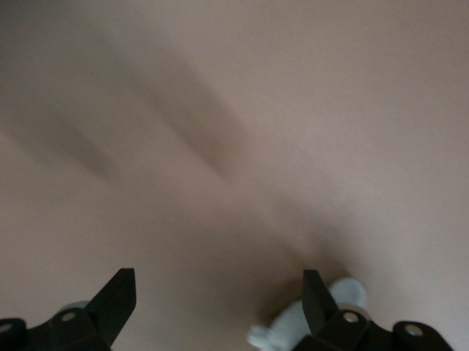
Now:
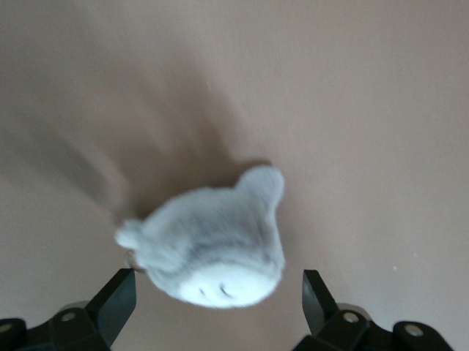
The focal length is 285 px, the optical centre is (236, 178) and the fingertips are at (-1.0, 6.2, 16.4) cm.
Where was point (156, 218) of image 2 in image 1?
[276, 328]
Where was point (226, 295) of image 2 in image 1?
out of view
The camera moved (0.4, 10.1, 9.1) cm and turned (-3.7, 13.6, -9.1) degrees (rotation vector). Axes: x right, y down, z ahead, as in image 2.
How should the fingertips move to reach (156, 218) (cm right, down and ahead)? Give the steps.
In image 1: (276, 328)
Lens distortion: small
Without the rotation = (276, 328) rotated by (3.7, -13.6, 9.1) degrees = (186, 305)
Shift in y = 305 - 218 = 87 px
Pixels from centre = 305 - 178 = 127 px
Depth = (focal length · move down - pixels from centre · move ahead) / shift = (285 · 10.1 - 127 · 9.1) / 87 = (2878.5 - 1155.7) / 87 = 1722.8 / 87 = 19.8 cm
Right of the camera = (x - centre x) · depth / focal length = (156 - 236) · 19.8 / 285 = -5.6 cm
Down from the camera = (y - centre y) · depth / focal length = (218 - 178) · 19.8 / 285 = 2.8 cm
Offset = (right, down, depth) - fingertips = (-5.6, 2.8, 19.8) - (-1.0, 6.2, 16.4) = (-4.6, -3.4, 3.4) cm
Between the fingers? no
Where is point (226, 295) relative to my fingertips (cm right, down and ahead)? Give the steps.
In image 1: out of view, so can't triangulate
Depth by eye ≈ 19.3 cm
Right of the camera = (x - centre x) · depth / focal length = (226 - 236) · 19.3 / 285 = -0.7 cm
Down from the camera = (y - centre y) · depth / focal length = (295 - 178) · 19.3 / 285 = 7.9 cm
Offset = (right, down, depth) - fingertips = (-0.7, 7.9, 19.3) - (-1.0, 6.2, 16.4) = (0.3, 1.7, 2.9) cm
Between the fingers? no
